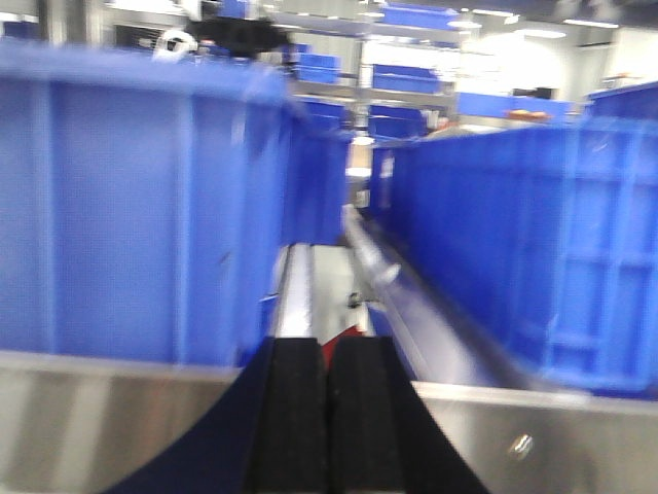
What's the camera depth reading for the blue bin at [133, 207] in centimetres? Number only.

25.1

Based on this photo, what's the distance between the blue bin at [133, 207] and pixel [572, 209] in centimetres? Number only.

25.4

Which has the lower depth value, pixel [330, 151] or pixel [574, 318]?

pixel [574, 318]

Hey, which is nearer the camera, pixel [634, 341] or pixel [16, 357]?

pixel [16, 357]

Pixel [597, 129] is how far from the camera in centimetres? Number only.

30.4

